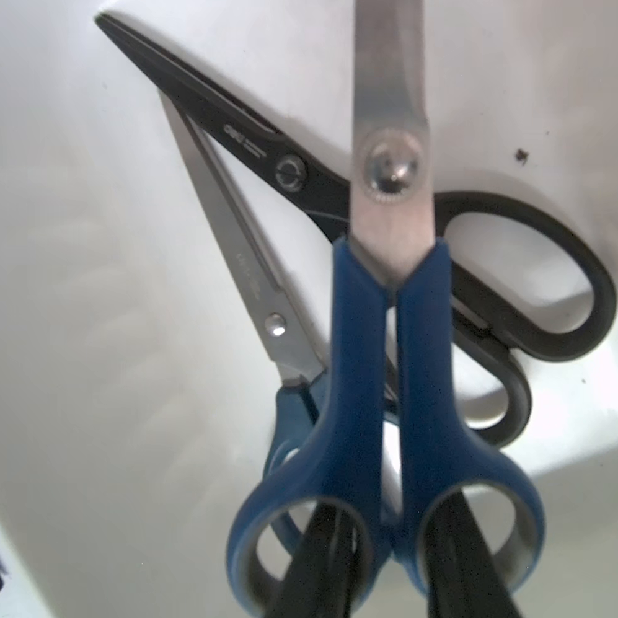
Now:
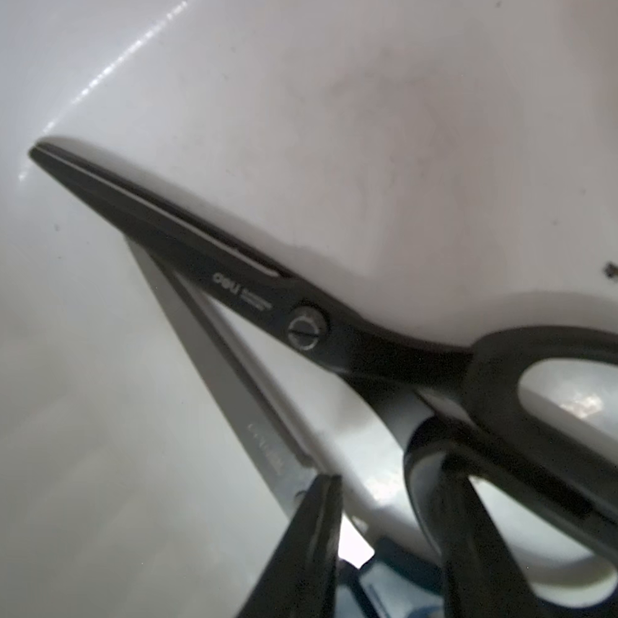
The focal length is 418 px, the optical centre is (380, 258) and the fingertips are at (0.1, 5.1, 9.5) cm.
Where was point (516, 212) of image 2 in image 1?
[456, 103]
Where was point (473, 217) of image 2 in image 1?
[425, 104]
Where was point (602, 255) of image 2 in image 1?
[515, 142]
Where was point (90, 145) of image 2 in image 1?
[141, 21]
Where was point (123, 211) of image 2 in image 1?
[160, 70]
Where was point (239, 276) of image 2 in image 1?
[244, 128]
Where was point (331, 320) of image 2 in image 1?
[310, 169]
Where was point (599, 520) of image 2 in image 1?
[494, 342]
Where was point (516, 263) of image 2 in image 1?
[453, 143]
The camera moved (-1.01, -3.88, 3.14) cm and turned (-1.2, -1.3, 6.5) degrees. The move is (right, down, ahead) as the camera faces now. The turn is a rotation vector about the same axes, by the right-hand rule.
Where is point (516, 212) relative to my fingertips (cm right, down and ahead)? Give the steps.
Same point in image 1: (456, 103)
Lens distortion: small, but non-square pixels can throw off triangulation
Estimated depth ≈ 9.2 cm
Right of the camera = (x - centre x) · depth / focal length = (516 - 380) · 9.2 / 418 = 3.0 cm
Down from the camera = (y - centre y) · depth / focal length = (212 - 258) · 9.2 / 418 = -1.0 cm
From the fingertips = (right, down, depth) - fingertips = (3.0, -1.0, 9.2) - (0.1, 5.1, 9.5) = (2.9, -6.1, -0.3) cm
Between the fingers? no
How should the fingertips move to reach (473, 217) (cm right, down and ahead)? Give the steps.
Same point in image 1: (425, 104)
Lens distortion: small, but non-square pixels can throw off triangulation
Estimated depth ≈ 9.4 cm
Right of the camera = (x - centre x) · depth / focal length = (473 - 380) · 9.4 / 418 = 2.1 cm
Down from the camera = (y - centre y) · depth / focal length = (217 - 258) · 9.4 / 418 = -0.9 cm
From the fingertips = (right, down, depth) - fingertips = (2.1, -0.9, 9.4) - (0.1, 5.1, 9.5) = (2.0, -6.0, -0.1) cm
Between the fingers? no
